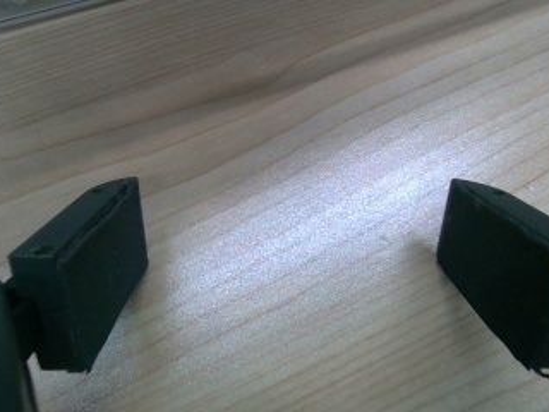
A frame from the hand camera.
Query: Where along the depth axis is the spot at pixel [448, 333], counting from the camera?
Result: 0.095 m
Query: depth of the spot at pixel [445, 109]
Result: 0.125 m
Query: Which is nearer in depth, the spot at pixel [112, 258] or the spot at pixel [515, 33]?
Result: the spot at pixel [112, 258]
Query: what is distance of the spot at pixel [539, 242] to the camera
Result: 0.066 m
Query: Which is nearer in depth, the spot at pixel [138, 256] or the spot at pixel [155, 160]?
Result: the spot at pixel [138, 256]
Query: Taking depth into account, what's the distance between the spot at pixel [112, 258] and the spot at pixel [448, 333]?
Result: 0.083 m
